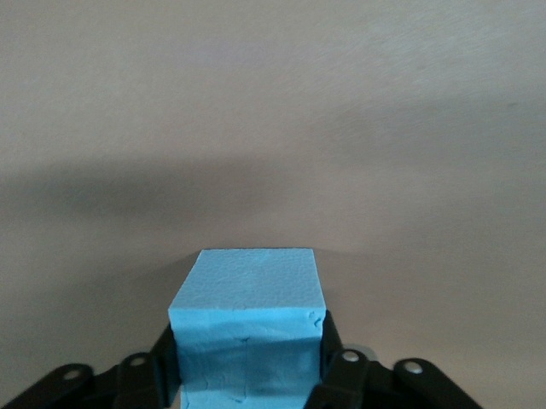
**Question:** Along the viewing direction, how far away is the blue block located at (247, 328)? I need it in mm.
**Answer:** 126

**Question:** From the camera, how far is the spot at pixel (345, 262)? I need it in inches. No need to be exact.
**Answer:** 7

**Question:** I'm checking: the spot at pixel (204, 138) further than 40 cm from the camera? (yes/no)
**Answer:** No.

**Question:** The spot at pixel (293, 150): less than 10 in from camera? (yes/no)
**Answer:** Yes.

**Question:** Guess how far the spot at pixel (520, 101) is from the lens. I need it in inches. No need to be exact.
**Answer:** 6

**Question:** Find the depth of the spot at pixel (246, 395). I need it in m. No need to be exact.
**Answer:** 0.13

